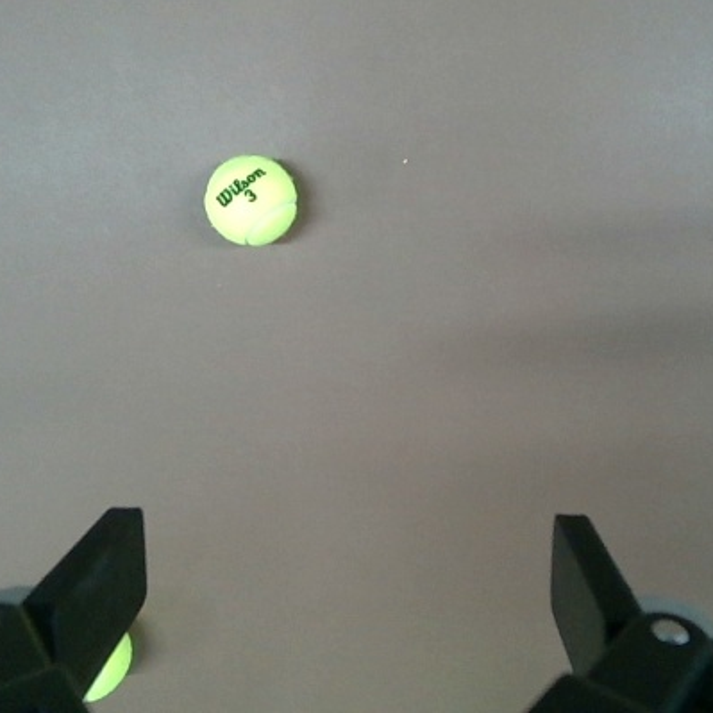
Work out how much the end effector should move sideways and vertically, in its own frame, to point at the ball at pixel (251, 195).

93 mm to the left, then 102 mm up

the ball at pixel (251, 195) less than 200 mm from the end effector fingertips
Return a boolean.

False

